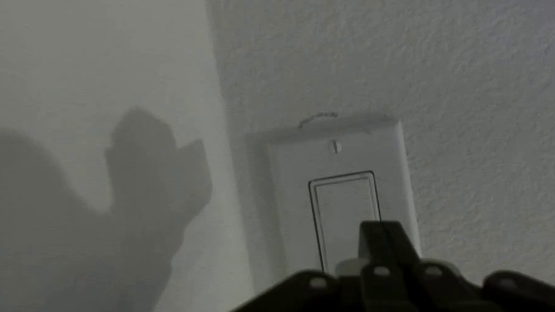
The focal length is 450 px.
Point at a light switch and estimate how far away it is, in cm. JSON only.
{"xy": [344, 198], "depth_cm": 23.3}
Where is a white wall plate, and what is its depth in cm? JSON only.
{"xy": [338, 158], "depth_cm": 23.2}
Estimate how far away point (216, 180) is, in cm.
21.9
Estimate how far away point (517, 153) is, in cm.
22.8
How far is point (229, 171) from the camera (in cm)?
23.6
